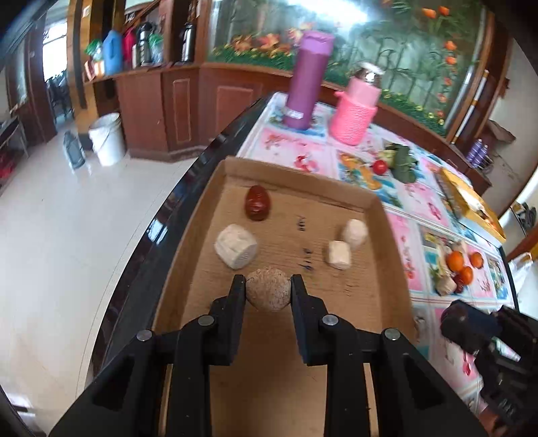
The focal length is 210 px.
(1) The red date near (256, 201) less wide than 0.5 inches?
Solution: no
(2) If I'm looking through this camera, how far away is the red date near (256, 201)? I need it in inches.
Solution: around 8.4 inches
(3) Now find how far the red date near (256, 201) is from the shallow cardboard tray near (268, 393). I need it in inches.
Solution: around 7.2 inches
